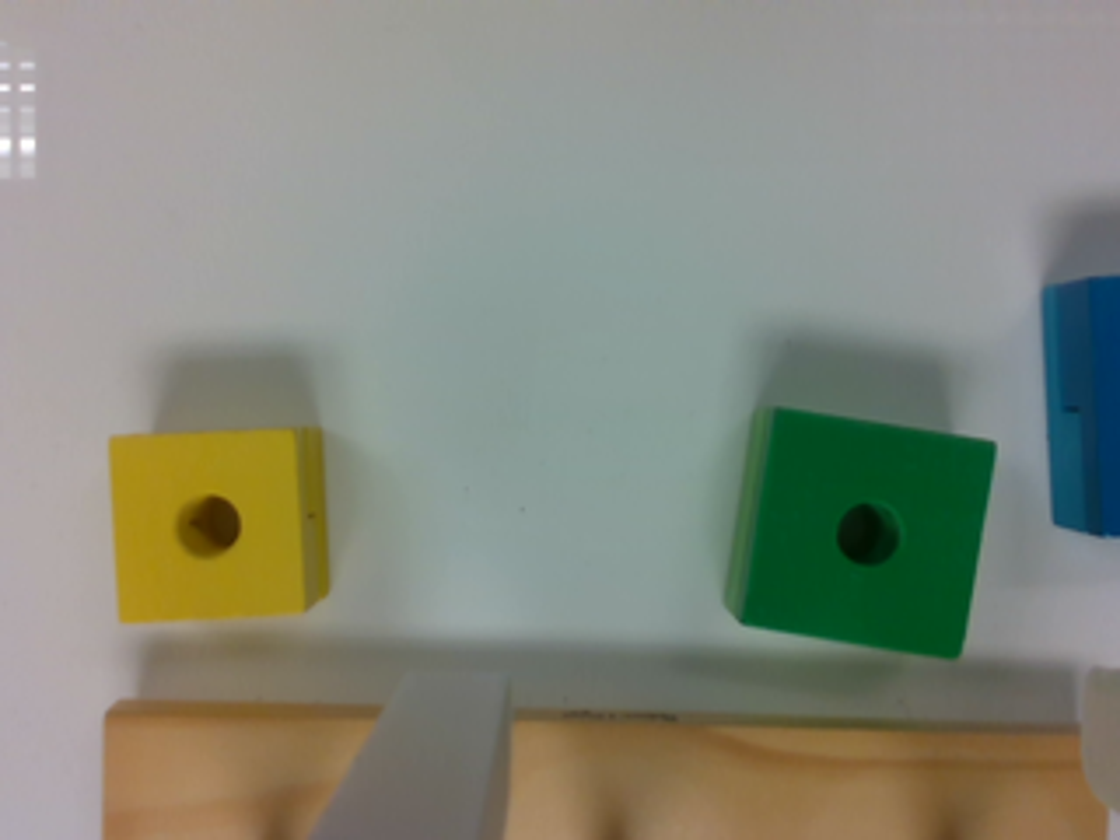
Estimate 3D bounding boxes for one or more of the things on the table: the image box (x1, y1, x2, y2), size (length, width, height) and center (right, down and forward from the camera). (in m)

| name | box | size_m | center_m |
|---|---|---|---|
| yellow block | [108, 427, 329, 623] | [0.051, 0.048, 0.027] | [-0.089, 0.027, 0.292] |
| green block | [728, 410, 998, 658] | [0.060, 0.056, 0.030] | [0.078, 0.029, 0.291] |

